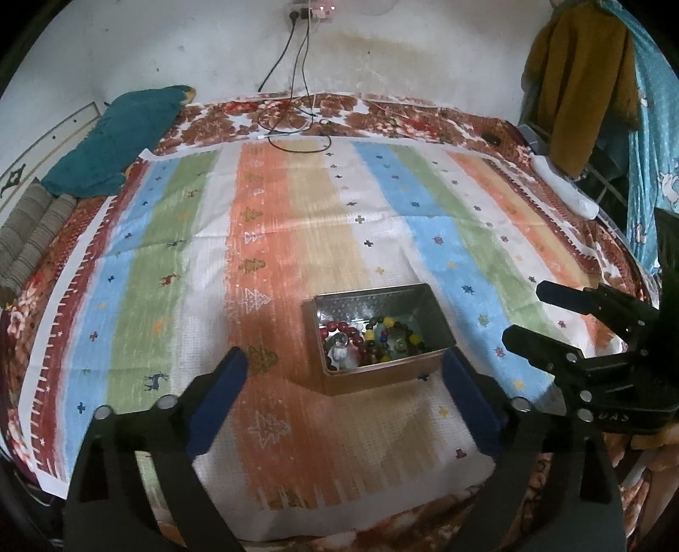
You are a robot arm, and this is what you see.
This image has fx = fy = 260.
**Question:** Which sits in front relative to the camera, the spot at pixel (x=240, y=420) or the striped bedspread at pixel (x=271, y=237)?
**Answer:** spot at pixel (x=240, y=420)

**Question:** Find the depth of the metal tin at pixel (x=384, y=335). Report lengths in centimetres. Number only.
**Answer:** 32.4

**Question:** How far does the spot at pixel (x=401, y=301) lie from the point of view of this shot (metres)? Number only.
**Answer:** 0.324

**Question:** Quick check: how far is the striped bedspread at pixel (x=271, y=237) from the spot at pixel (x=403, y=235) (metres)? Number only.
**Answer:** 0.233

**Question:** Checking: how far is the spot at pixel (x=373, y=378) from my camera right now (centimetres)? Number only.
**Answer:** 25.7

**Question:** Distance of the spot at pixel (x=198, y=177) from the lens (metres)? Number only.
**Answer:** 0.527

